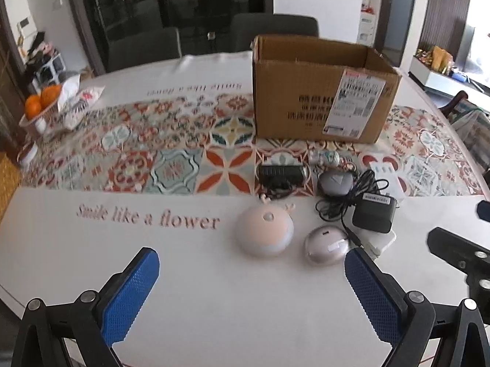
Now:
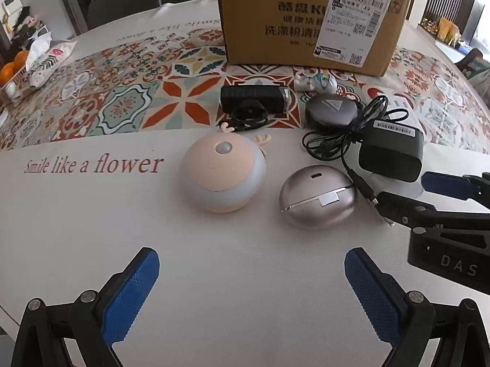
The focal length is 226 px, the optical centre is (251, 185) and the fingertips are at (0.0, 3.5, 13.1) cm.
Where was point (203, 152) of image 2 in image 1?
[254, 219]
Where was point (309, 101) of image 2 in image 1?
[320, 176]
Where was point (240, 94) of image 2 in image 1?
[273, 172]
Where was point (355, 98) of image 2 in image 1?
[353, 167]
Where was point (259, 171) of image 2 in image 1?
[290, 231]
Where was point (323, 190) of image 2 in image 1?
[330, 242]
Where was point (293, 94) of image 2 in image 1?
[308, 169]
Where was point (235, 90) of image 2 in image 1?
[268, 168]
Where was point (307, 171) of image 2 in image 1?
[320, 230]
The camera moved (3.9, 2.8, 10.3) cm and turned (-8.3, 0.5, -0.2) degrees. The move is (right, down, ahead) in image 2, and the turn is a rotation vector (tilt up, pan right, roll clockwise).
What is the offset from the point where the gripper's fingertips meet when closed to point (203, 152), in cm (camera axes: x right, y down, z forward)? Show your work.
In image 1: (254, 219)
Lens distortion: small
With the camera's turn undone = (254, 219) rotated by (8.3, -0.5, 0.2) degrees = (252, 186)
Parallax in x = 252 − 203 = 49 px
Pixels from centre = 252 − 251 = 1 px
Depth = (focal length × move right − pixels from centre × move ahead) ÷ parallax = (226 × 3.9 − 1 × 10.3) ÷ 49 = (881.4 − 10.3) ÷ 49 = 871.1 ÷ 49 = 17.8 cm
Right of the camera ≈ -3.9 cm
Down from the camera ≈ -2.7 cm
From the fingertips = (right, down, depth) − fingertips = (-3.9, -2.7, 17.8) − (0.0, 3.5, 13.1) = (-3.9, -6.2, 4.7) cm
Would the fingertips close on that exact spot? no
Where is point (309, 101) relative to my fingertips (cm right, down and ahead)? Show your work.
In image 1: (320, 176)
Lens distortion: too large to triangulate
Depth ≈ 21.3 cm
Right of the camera ≈ 5.8 cm
Down from the camera ≈ -8.5 cm
From the fingertips = (right, down, depth) − fingertips = (5.8, -8.5, 21.3) − (0.0, 3.5, 13.1) = (5.8, -12.0, 8.2) cm
Would the fingertips close on that exact spot? no
